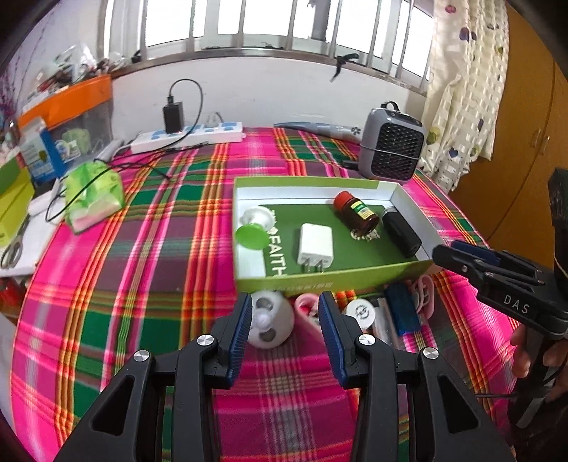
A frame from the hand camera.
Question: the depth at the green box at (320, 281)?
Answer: About 17.3 cm from the camera.

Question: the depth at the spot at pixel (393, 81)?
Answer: About 54.6 cm from the camera.

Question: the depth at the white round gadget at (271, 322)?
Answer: About 15.1 cm from the camera.

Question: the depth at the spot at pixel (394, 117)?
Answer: About 27.0 cm from the camera.

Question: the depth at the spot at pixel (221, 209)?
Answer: About 26.1 cm from the camera.

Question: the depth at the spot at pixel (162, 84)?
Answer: About 42.1 cm from the camera.

